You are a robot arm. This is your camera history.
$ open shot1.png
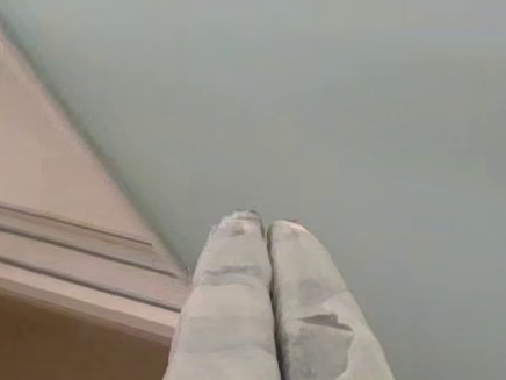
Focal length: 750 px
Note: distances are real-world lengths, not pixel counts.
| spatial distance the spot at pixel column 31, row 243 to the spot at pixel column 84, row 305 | 121mm. |
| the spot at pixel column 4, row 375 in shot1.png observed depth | 976mm. |
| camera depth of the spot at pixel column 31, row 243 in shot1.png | 982mm. |
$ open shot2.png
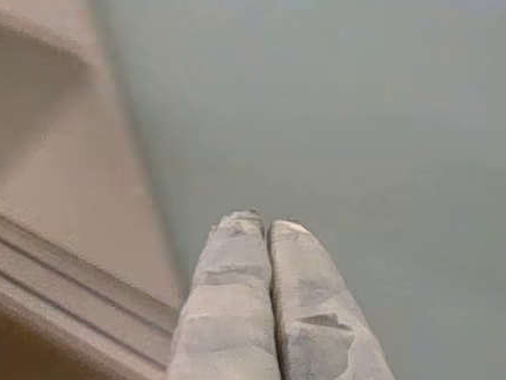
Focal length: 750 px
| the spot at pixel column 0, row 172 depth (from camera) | 1086mm. |
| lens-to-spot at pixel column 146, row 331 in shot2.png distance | 957mm. |
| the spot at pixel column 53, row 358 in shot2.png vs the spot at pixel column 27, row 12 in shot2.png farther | The spot at pixel column 53, row 358 in shot2.png. |
